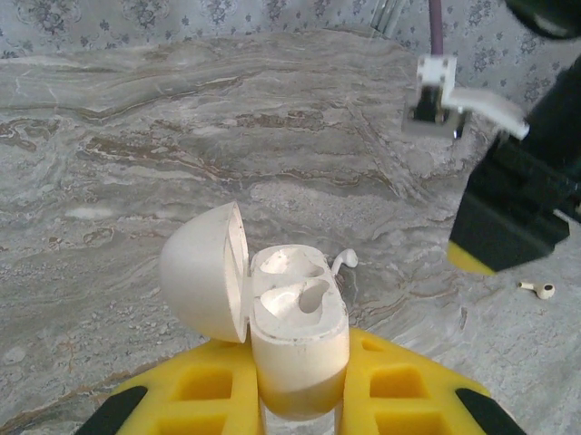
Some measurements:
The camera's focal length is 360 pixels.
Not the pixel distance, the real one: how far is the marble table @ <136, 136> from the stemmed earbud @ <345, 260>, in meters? Looks like 0.239 meters.
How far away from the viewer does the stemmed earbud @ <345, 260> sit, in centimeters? Around 31.4 centimeters.
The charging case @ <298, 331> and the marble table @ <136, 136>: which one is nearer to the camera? That would be the charging case.
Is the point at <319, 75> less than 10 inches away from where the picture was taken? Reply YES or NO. NO
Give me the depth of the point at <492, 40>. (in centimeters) 66.4 centimeters, roughly.
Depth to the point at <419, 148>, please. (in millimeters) The point at <419, 148> sits about 475 millimeters away.
